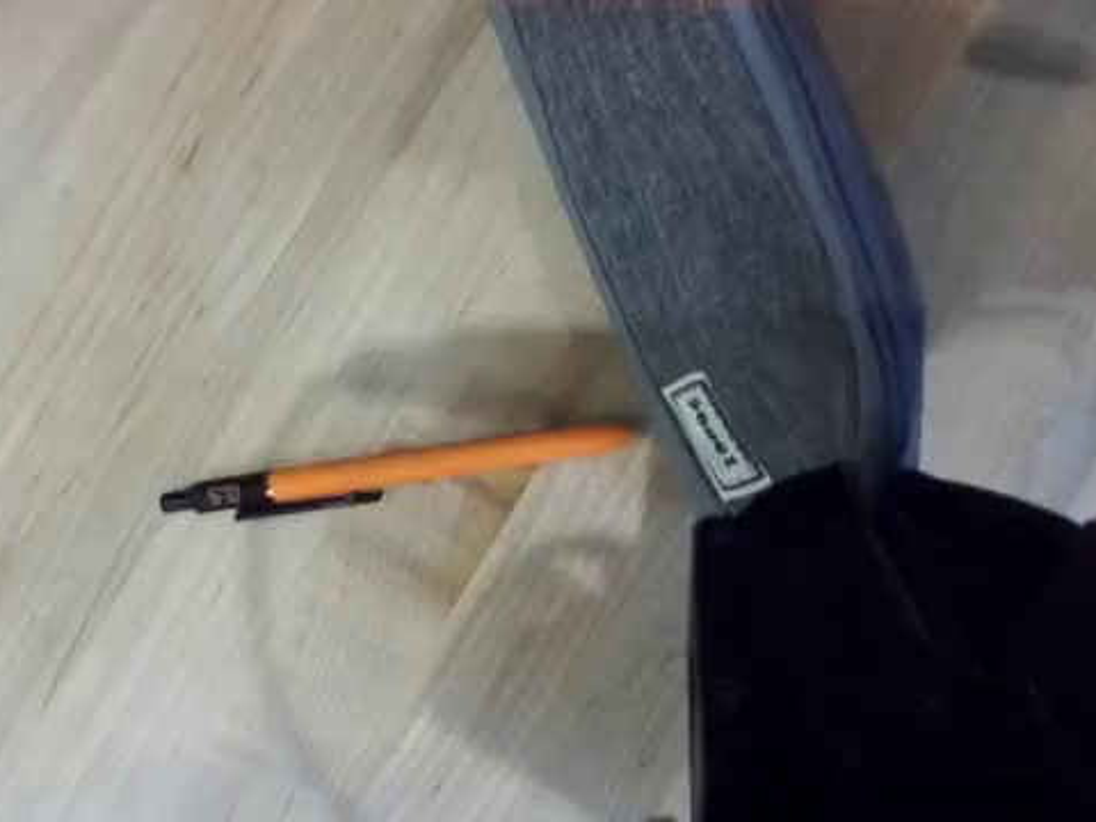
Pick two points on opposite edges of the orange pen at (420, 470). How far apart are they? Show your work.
Physical span ≈ 14.5 cm
Edge pixels: (163, 510), (630, 439)
Span in the image = √((630 - 163)² + (510 - 439)²) = 472 px
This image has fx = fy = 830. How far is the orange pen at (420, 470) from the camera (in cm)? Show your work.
Depth = focal length × physical span / span in the image = 830 × 14.5 / 472 = 25.5 cm
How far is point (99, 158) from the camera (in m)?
0.263
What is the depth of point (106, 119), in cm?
26.3
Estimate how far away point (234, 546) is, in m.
0.263
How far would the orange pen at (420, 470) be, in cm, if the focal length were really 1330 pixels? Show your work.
Depth = focal length × physical span / span in the image = 1330 × 14.5 / 472 = 40.9 cm
